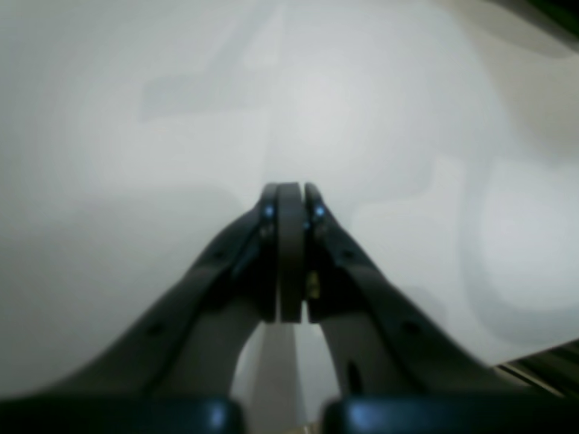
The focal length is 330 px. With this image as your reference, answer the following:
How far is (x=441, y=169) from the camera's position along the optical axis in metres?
0.153

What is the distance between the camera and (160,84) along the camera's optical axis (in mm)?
139

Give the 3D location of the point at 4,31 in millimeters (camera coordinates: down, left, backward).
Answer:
(-75, 115, -130)

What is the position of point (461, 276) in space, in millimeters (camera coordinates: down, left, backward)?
(28, -81, -155)

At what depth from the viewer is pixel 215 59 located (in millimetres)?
142

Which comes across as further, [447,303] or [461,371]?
[447,303]

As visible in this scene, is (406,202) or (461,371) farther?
(406,202)

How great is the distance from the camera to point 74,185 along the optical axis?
5.25 inches

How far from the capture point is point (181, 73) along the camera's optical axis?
0.460ft

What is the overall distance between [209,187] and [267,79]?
54mm

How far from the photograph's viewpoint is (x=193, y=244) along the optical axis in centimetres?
13.8

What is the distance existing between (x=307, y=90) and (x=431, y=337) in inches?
4.64

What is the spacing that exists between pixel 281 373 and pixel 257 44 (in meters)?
0.146

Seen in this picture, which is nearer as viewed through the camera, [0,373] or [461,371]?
[461,371]

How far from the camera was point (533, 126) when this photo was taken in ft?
0.513

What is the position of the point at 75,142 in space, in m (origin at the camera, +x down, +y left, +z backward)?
(-0.031, 0.088, -0.134)

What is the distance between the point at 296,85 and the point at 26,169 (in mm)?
117

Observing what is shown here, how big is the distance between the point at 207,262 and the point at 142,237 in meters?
0.068

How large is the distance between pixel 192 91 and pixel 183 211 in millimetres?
51

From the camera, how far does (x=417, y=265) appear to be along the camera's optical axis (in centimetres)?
15.3

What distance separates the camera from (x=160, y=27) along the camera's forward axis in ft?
0.459
